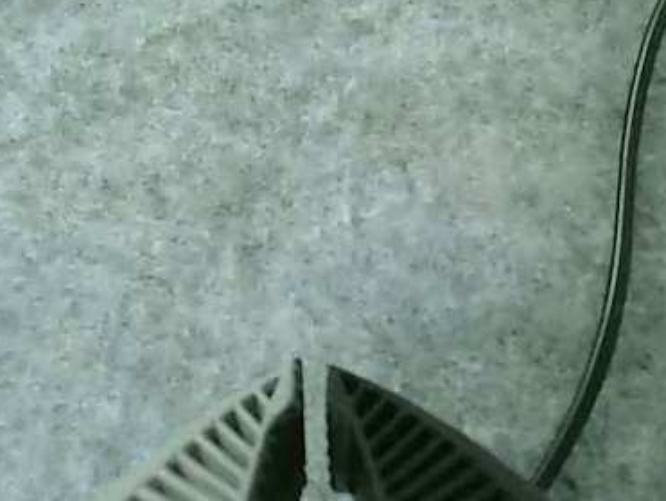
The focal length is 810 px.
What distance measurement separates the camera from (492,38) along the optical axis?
16.8 cm

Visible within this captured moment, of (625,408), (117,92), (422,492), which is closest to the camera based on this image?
(422,492)

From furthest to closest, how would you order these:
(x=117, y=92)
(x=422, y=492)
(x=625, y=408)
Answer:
(x=117, y=92)
(x=625, y=408)
(x=422, y=492)

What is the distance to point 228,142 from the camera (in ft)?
0.55

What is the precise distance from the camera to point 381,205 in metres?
0.16

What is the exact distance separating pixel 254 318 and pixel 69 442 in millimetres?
42

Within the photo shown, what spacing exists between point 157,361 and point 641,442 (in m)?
0.09

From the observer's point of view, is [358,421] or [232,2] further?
[232,2]

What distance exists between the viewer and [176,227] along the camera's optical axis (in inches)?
6.54

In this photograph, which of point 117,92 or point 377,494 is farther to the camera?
point 117,92

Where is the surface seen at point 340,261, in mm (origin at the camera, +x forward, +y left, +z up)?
(162, -1, -2)

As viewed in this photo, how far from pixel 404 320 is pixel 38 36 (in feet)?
0.32

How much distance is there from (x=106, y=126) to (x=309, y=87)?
43mm

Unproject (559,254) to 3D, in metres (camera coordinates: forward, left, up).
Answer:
(0.158, -0.044, -0.001)

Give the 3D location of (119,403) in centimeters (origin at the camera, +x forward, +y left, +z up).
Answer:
(16.1, 4.1, -2.9)

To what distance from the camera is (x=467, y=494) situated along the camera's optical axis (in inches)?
3.70

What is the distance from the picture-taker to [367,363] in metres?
0.16

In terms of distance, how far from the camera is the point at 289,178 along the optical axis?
166mm

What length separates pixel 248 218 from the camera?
16.5 centimetres

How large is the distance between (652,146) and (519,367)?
5.2 centimetres

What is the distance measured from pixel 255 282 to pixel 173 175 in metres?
0.03

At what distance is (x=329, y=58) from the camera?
0.17 m

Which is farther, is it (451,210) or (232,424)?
(451,210)
